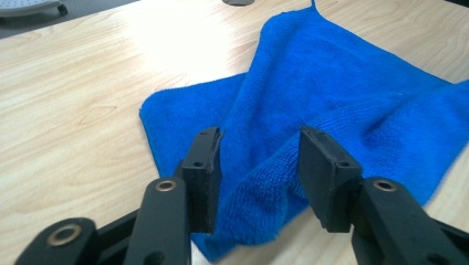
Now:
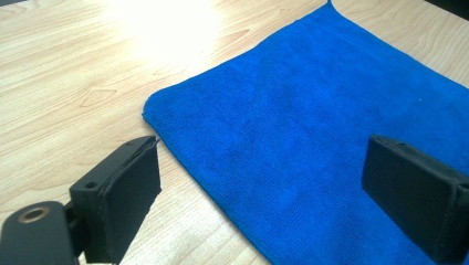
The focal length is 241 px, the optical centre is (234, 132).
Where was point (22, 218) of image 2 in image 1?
on the gripper
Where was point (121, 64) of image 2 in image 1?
[123, 81]
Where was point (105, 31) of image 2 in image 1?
[112, 50]
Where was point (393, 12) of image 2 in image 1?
[414, 16]
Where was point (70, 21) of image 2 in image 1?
[79, 43]
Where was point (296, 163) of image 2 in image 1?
hidden
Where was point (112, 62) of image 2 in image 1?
[115, 79]
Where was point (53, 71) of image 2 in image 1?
[57, 90]
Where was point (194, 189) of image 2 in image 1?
hidden
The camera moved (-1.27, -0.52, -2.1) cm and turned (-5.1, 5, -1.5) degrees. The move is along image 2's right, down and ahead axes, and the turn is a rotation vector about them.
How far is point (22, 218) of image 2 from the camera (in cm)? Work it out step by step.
In image 1: it moves with the camera, so can't triangulate
Estimated depth ≈ 5.9 cm
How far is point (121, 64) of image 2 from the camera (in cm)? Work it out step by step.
In image 1: (123, 81)
Lens distortion: small
Without the rotation = (123, 81) rotated by (5.1, -5, 1.5) degrees = (95, 52)
Shift in x = 95 - 121 = -26 px
Pixels from centre = 95 - 234 = -139 px
Depth = (focal length · move right - pixels from centre · move ahead) / shift = (241 · (-1.27) - (-139) · (-2.1)) / (-26) = (-306.07 - 291.9) / (-26) = -597.97 / (-26) = 23.0 cm
